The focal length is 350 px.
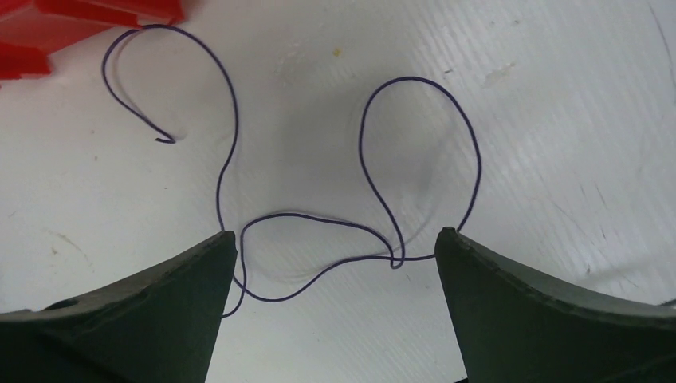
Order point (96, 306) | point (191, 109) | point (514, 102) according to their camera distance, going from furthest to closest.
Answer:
point (191, 109)
point (514, 102)
point (96, 306)

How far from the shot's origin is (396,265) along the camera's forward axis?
0.214m

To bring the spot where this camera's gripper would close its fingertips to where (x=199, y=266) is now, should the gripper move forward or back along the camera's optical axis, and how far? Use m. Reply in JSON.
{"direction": "back", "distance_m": 0.040}

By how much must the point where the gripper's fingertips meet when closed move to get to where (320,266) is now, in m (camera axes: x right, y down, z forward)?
(-0.011, 0.029, 0.072)

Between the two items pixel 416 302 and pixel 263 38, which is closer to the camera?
pixel 263 38

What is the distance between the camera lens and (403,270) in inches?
8.44

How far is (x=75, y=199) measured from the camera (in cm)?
22.9

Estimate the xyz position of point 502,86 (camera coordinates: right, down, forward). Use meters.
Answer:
(0.083, -0.054, 0.172)

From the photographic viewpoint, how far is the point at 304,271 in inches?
8.84

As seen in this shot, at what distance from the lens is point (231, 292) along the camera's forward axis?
23.8cm

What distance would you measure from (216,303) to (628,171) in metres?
0.209

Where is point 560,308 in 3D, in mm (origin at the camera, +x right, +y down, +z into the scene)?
(43, 22, 67)

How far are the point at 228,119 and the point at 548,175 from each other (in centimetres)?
17.9

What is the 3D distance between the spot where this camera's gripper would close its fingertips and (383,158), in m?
0.063

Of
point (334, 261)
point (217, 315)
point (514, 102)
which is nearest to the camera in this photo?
point (217, 315)

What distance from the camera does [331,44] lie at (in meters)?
0.176

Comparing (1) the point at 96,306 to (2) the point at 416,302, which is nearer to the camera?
(1) the point at 96,306

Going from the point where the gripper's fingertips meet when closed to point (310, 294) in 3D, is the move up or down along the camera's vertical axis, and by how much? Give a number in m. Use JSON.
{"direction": "down", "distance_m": 0.048}

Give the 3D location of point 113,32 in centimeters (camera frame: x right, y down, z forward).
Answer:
(-12.4, -9.0, 18.8)

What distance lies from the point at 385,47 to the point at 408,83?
0.021 meters

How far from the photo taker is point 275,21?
6.92 inches

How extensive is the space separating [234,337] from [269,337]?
27mm

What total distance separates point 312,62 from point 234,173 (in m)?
0.079

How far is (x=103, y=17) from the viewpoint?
0.448 ft

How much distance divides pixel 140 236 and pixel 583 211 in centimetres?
27.3

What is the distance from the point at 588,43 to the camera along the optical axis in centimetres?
16.1

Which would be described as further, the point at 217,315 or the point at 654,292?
the point at 654,292
